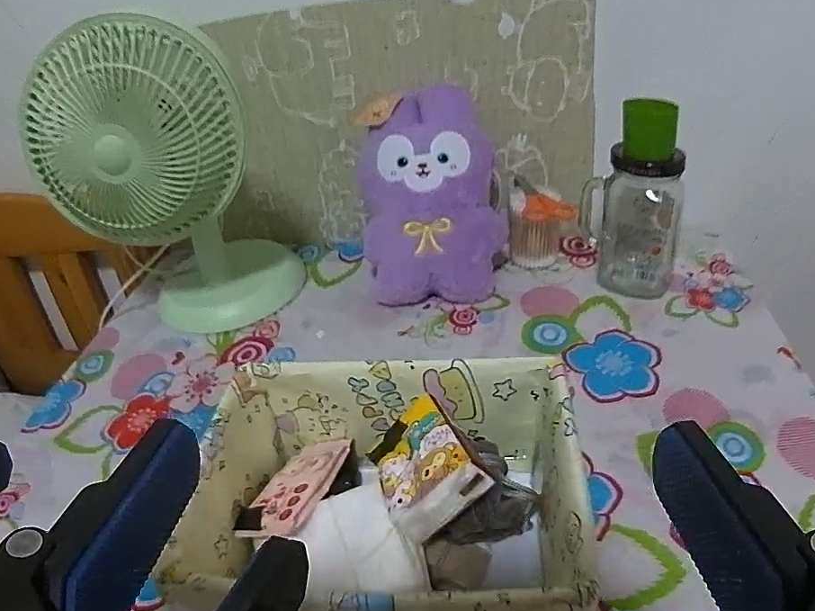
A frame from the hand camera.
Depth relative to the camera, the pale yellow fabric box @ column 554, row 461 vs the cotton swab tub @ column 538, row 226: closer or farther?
closer
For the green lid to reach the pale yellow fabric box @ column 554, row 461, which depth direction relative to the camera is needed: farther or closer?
closer
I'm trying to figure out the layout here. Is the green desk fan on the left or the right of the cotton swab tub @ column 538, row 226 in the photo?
left
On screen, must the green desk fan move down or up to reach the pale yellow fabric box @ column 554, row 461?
down
